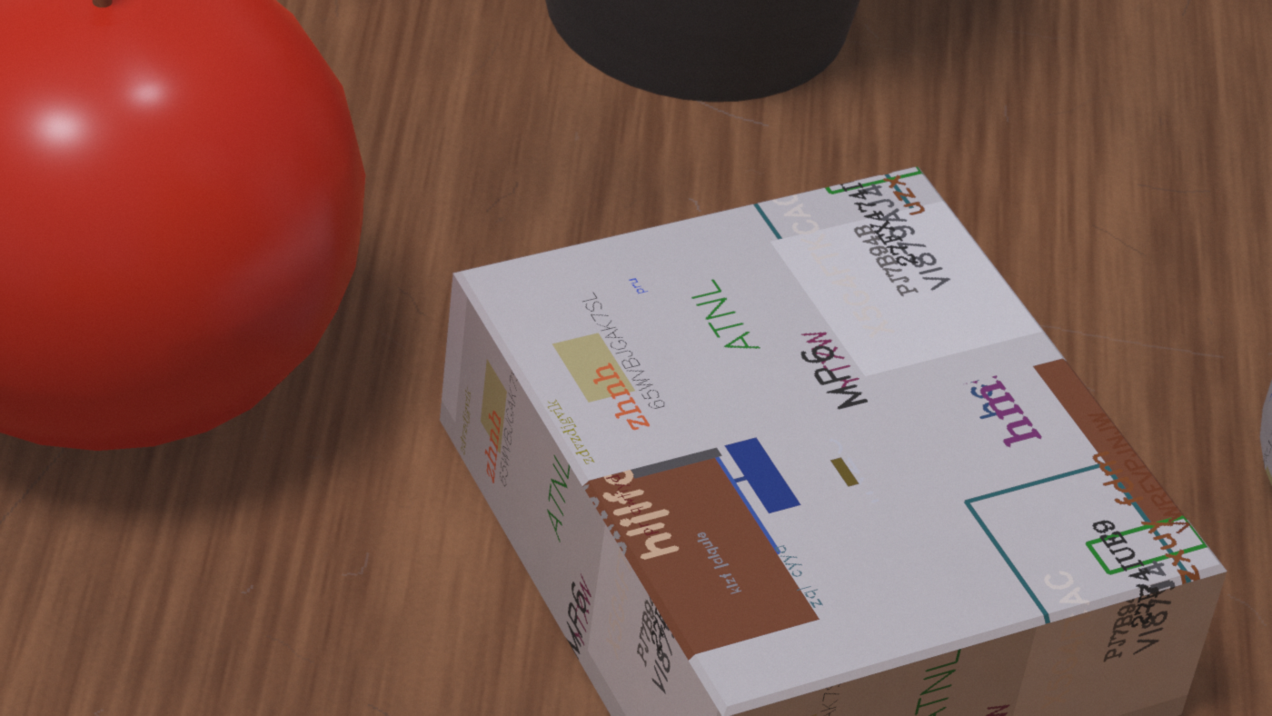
Find the distance between the box near (819, 472) and the camera.

439 millimetres

Depth-wise, point (26, 620) or point (362, 134): which comes first?

point (26, 620)

I wonder if point (372, 621) is further away from the camera than point (285, 4). Reply YES or NO.

NO

distance camera point (759, 631)

418 millimetres

Has point (732, 295) got more than 670 millimetres of space between it and the camera? Reply YES or NO.

NO

Quick one: depth of point (202, 97)?

432 millimetres

What's the as-the-crow-flies distance from the box near (819, 472) to point (285, 4)?

148 millimetres

